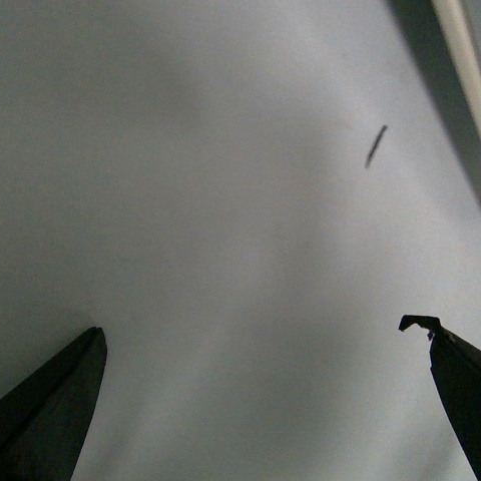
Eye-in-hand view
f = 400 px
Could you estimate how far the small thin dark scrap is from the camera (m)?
Roughly 0.177 m from the viewpoint.

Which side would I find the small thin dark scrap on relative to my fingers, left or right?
Confirmed: right.

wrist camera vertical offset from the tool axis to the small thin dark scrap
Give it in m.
About 0.023 m up.

